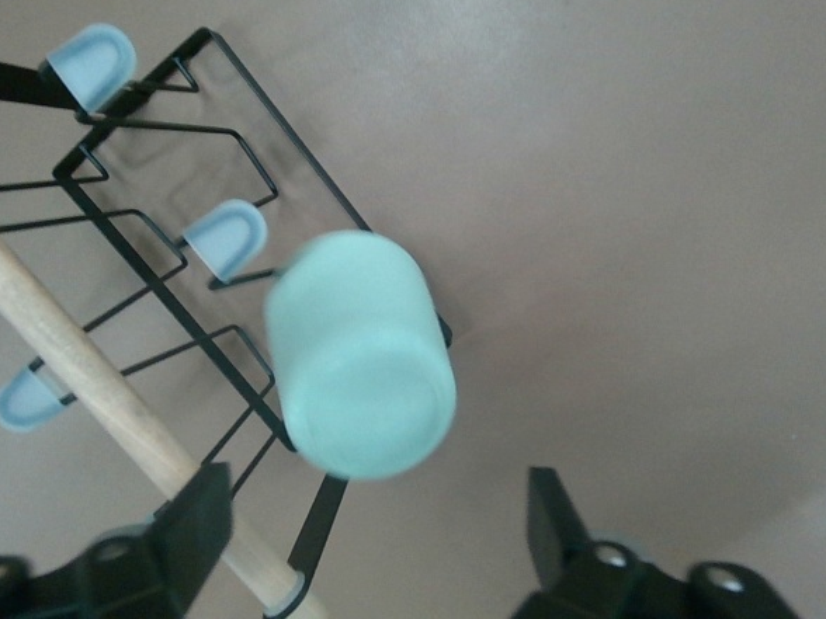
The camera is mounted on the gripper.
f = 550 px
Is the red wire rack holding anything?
The wire rack is black, not red, and there is a light turquoise cup on it.
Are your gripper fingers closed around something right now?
No, the fingers are apart with nothing held between them.
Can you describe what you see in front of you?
A black wire rack with pale blue tips and a light wooden bar is on a plain greyish-beige surface, with a light turquoise cup on it. Two dark gripper fingers reach in from the bottom of the view.
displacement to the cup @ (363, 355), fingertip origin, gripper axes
0.8 centimeters left, 3.3 centimeters up, 2.3 centimeters forward
